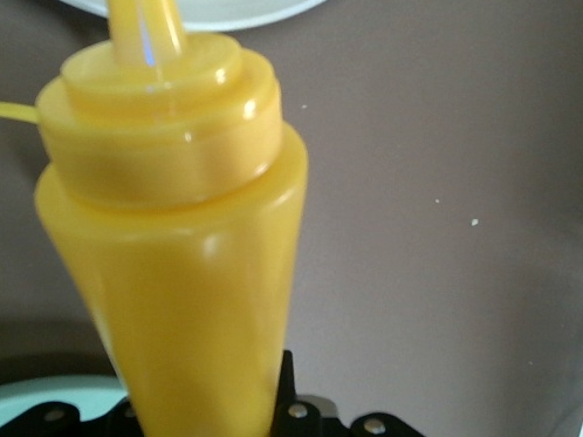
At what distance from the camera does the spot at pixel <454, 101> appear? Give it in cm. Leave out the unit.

24

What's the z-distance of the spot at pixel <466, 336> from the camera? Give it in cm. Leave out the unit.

33

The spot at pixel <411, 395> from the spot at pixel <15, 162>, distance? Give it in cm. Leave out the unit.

30

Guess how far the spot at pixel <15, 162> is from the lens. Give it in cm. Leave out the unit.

17

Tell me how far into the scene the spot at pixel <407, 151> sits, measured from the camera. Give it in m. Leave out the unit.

0.24

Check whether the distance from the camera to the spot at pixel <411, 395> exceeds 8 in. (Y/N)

Y

